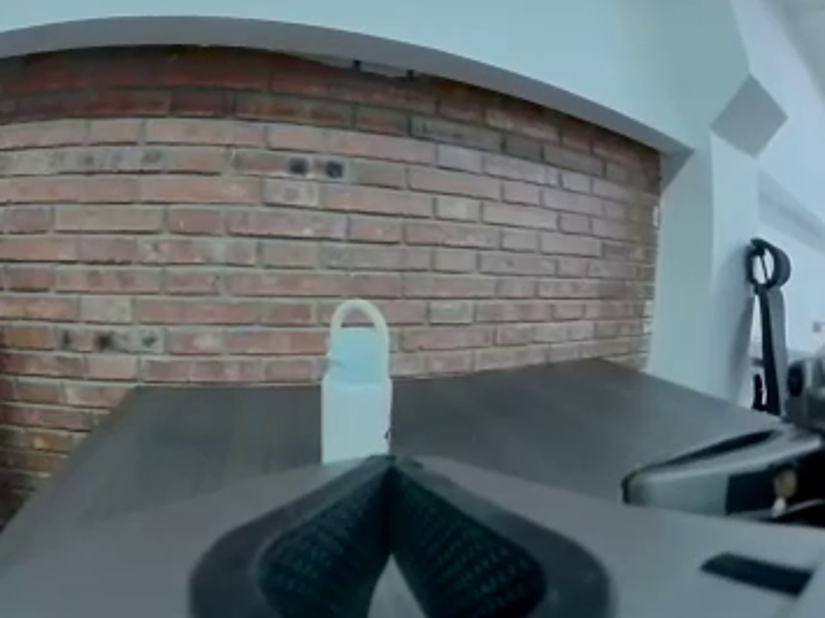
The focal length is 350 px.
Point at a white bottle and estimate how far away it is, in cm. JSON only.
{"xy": [356, 375], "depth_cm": 39.1}
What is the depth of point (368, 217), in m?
0.720
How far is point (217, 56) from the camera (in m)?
0.594
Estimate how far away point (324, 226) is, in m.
0.694
